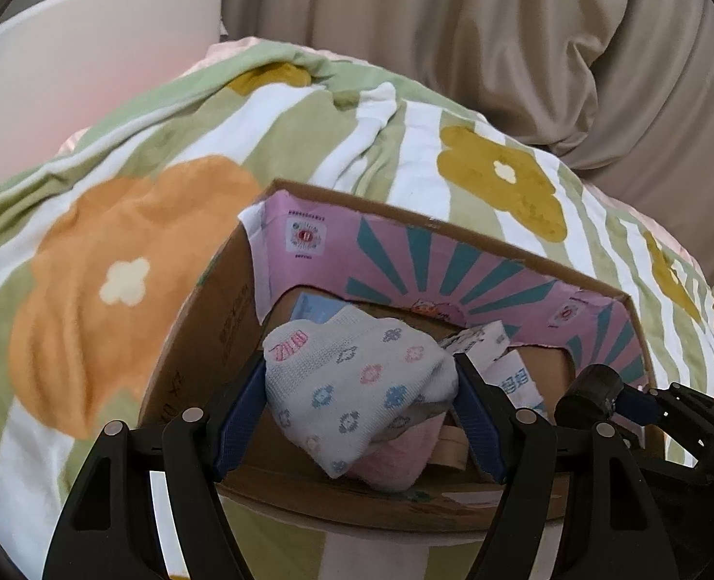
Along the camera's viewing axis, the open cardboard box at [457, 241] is 0.189m out.
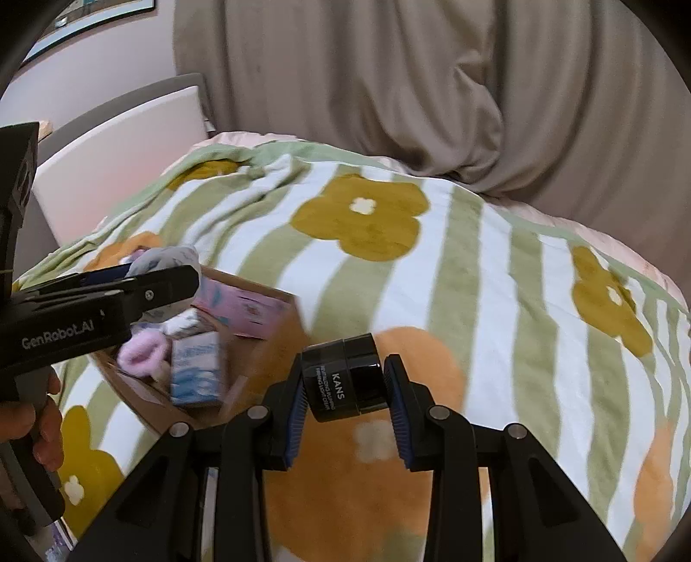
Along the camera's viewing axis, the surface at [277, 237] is 0.421m out.
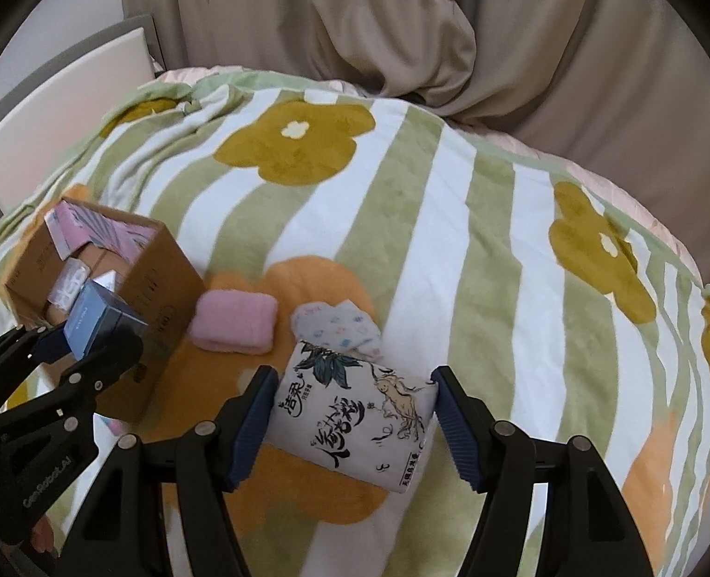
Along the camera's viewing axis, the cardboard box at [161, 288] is 0.207m out.
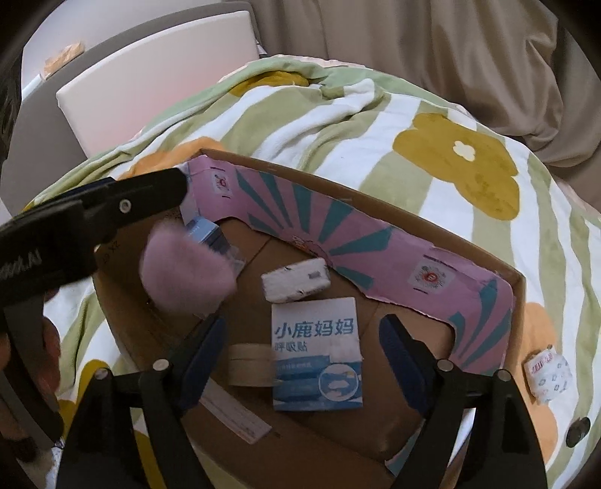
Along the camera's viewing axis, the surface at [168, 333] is 0.175m out.
